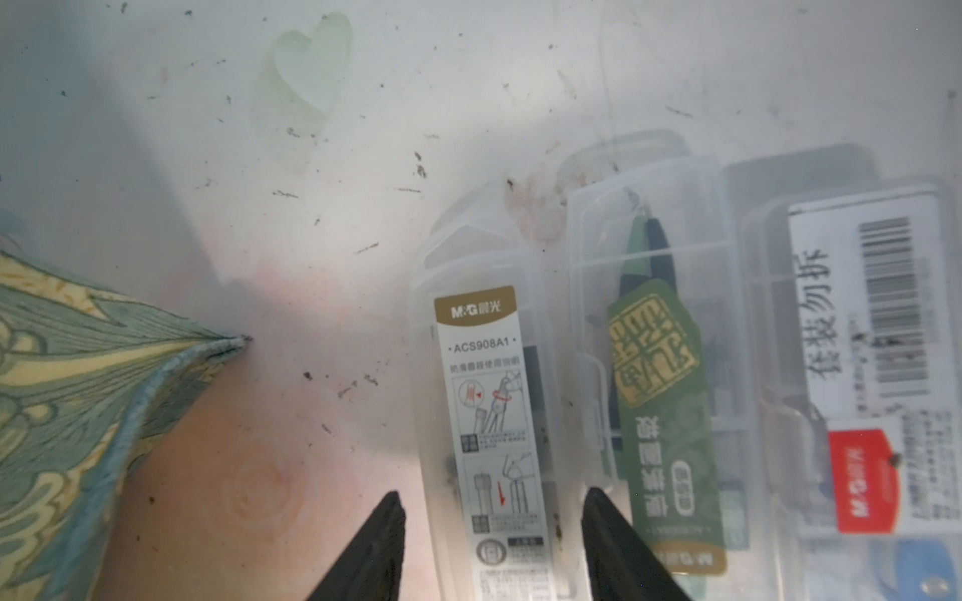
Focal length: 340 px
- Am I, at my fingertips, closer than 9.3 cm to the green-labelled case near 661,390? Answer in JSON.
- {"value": true}
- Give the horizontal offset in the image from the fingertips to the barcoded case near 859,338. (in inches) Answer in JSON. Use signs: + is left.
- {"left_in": -3.4}
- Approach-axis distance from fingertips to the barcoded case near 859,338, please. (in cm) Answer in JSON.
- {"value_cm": 0.6}
